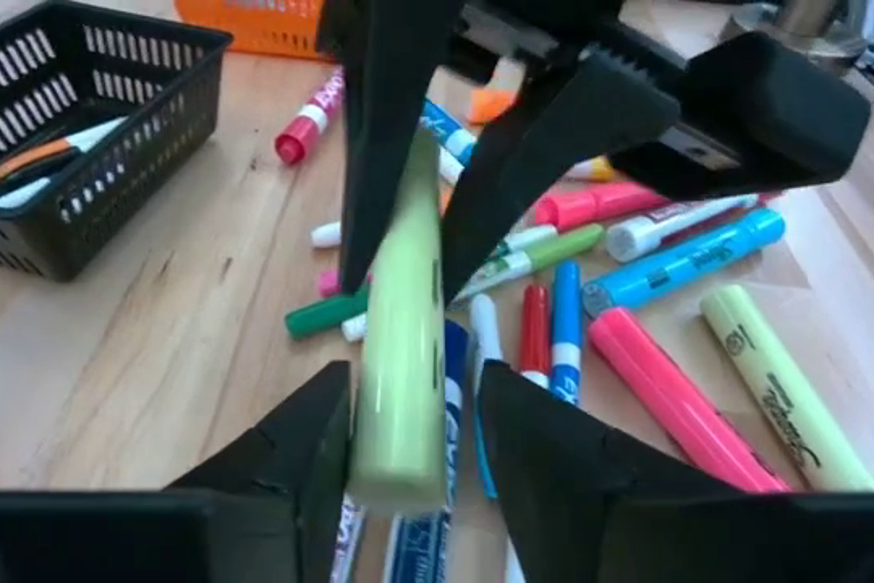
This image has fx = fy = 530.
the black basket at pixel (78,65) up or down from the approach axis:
up
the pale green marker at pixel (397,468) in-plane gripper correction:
left by 6 mm; down by 0 mm
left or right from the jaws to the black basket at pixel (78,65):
left
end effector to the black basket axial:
227 mm
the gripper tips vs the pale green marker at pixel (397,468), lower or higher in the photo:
higher
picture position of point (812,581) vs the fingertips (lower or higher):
lower
